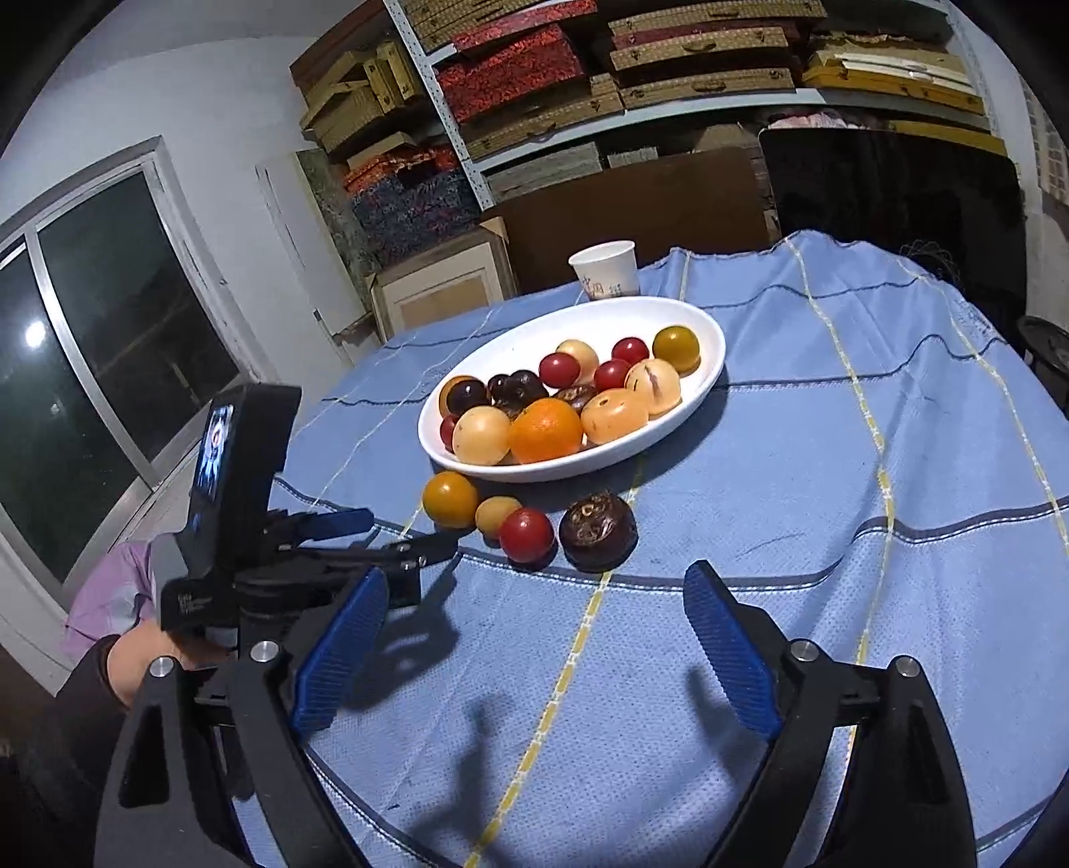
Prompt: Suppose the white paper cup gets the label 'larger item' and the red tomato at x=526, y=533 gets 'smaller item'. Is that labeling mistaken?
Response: No

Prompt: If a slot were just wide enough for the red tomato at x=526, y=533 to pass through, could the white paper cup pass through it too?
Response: No

